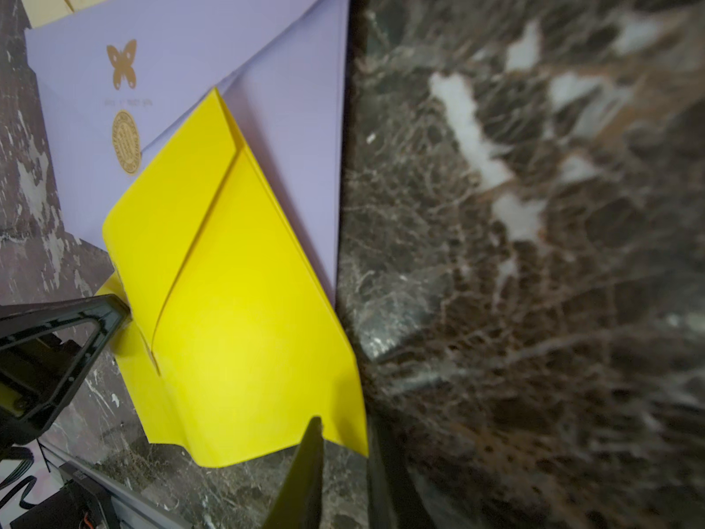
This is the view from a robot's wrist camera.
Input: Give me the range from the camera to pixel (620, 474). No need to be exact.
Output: Approximately 6 centimetres.
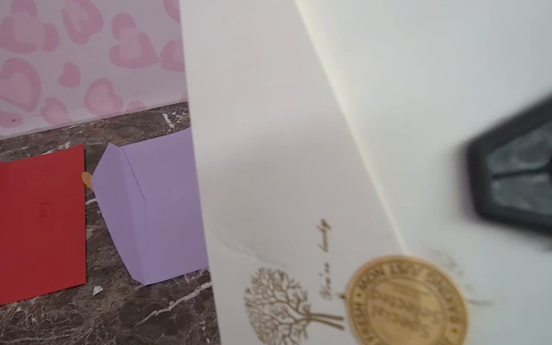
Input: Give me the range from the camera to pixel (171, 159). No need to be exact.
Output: Approximately 45 centimetres.
